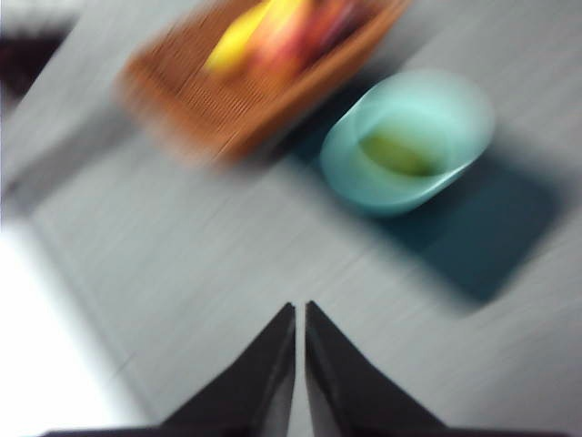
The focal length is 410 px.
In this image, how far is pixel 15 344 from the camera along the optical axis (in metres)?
0.376

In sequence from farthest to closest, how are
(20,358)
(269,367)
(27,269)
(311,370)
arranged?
(27,269) → (20,358) → (311,370) → (269,367)

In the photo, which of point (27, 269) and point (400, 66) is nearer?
point (27, 269)

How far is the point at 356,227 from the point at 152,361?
220mm

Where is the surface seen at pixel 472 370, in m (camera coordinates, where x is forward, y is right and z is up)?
(0.321, 0.136, -0.119)

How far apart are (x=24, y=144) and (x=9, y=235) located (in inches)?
5.53

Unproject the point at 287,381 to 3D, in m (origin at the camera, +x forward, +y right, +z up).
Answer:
(0.101, -0.003, -0.040)

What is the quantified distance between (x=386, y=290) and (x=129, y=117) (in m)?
0.387

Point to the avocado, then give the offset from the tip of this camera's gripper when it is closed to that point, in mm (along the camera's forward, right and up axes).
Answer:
[397,153], offset (244, 88, 87)

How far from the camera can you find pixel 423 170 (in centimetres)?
36.3

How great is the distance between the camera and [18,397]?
349 millimetres

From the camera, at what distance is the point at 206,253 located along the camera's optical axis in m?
0.406

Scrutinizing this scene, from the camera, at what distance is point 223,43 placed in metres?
0.486

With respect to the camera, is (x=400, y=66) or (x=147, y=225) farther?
(x=400, y=66)

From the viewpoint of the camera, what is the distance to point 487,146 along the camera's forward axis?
0.436 metres

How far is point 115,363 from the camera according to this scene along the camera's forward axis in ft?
1.173

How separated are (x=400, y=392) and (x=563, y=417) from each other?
304 mm

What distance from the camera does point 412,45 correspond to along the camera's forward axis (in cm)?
53.8
